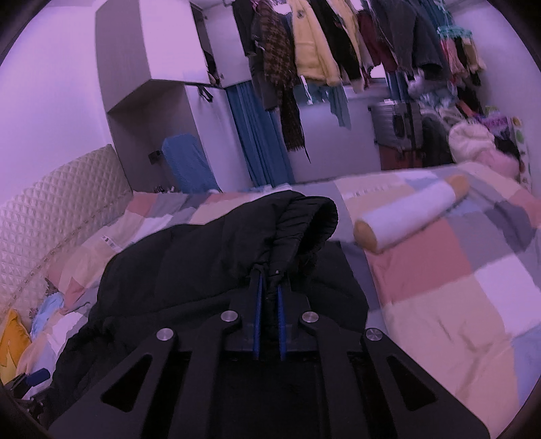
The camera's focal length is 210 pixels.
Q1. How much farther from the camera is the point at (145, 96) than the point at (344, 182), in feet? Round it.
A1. About 1 foot

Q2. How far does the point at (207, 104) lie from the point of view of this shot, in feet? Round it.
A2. About 5 feet

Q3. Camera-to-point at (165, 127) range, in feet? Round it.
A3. About 4 feet

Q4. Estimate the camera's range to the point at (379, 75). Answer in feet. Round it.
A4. About 5 feet

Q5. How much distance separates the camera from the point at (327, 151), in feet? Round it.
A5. About 7 feet

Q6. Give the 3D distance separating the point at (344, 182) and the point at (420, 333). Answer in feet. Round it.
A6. About 2 feet

